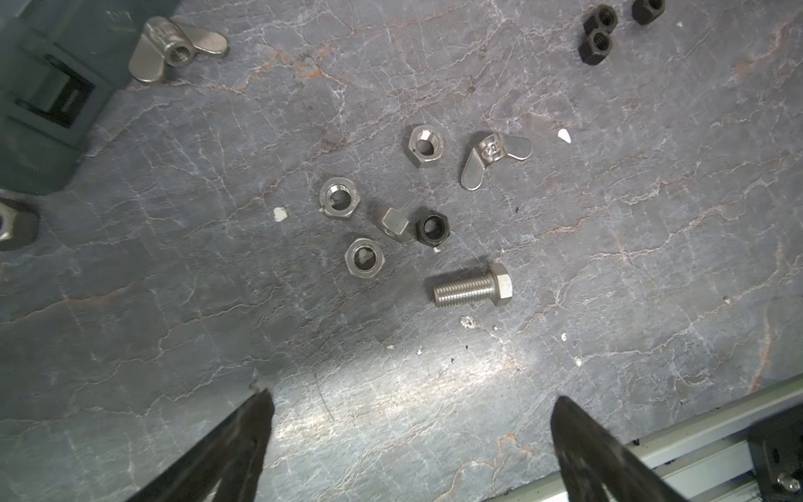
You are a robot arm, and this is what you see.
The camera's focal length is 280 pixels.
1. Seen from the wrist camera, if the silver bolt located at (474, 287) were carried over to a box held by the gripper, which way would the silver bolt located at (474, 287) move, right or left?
Left
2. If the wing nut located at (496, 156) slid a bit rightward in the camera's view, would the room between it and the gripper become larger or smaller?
Larger
